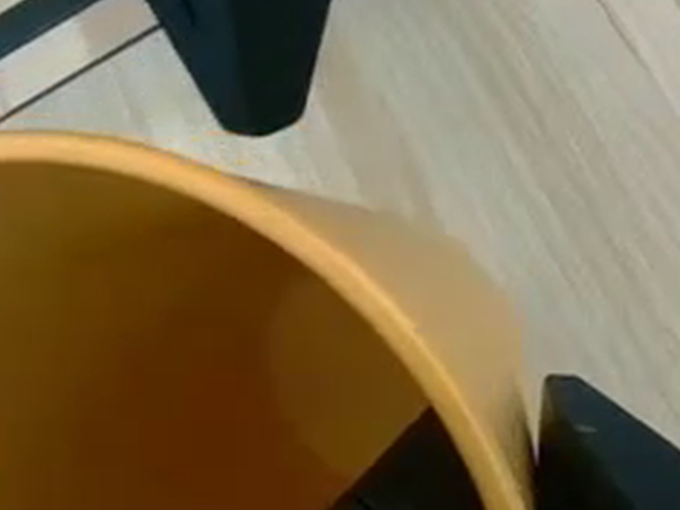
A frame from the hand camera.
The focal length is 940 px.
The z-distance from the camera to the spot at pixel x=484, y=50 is 0.39 m.
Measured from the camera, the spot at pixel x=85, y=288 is 0.14 m away.
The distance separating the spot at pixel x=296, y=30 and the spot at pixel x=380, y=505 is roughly 0.09 m.
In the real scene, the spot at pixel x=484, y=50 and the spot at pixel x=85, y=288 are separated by 0.29 m, point to point.
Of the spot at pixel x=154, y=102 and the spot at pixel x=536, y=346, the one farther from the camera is the spot at pixel x=154, y=102.
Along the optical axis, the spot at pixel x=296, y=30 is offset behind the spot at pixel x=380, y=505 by 0.07 m.
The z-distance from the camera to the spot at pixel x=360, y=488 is 0.08 m.
